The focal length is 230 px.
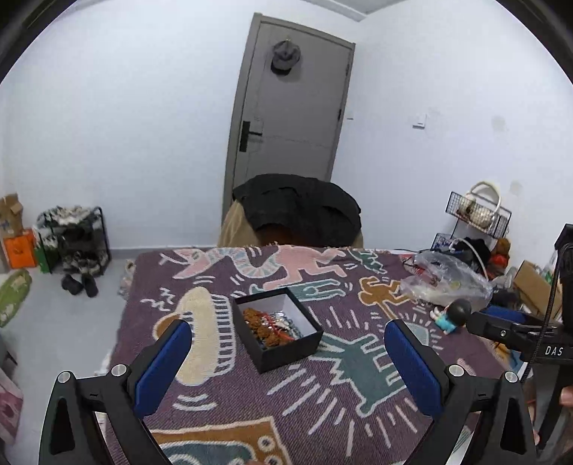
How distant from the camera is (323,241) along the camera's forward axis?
2.646 ft

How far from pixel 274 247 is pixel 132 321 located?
38.9cm

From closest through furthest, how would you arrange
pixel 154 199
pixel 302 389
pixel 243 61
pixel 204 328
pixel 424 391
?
pixel 424 391
pixel 302 389
pixel 204 328
pixel 243 61
pixel 154 199

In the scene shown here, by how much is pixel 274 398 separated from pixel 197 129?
1658mm

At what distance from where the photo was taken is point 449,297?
43.9 centimetres

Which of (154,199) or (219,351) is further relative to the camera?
(154,199)

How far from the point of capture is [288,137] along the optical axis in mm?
1690

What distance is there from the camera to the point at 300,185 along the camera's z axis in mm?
842

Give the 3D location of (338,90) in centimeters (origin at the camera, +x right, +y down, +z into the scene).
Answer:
(42.8, -119.3, 162.7)

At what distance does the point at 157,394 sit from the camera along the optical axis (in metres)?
0.064

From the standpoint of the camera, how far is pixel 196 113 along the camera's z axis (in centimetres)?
139.5

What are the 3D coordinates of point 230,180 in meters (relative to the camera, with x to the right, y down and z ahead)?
(-0.426, -0.398, 1.693)

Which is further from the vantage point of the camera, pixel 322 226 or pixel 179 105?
pixel 179 105

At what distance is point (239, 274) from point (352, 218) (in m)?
0.513

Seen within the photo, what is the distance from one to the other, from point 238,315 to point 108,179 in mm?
1696

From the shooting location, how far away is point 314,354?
0.338 m

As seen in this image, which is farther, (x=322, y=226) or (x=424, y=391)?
(x=322, y=226)

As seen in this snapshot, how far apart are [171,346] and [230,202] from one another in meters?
1.756

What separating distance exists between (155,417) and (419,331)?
1.690ft

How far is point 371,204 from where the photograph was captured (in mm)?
1467

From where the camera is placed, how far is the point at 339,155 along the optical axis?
71.44 inches

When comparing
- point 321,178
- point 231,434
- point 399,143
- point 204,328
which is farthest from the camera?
point 321,178

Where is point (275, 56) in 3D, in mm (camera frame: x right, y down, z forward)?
(-80, -1266, 1294)
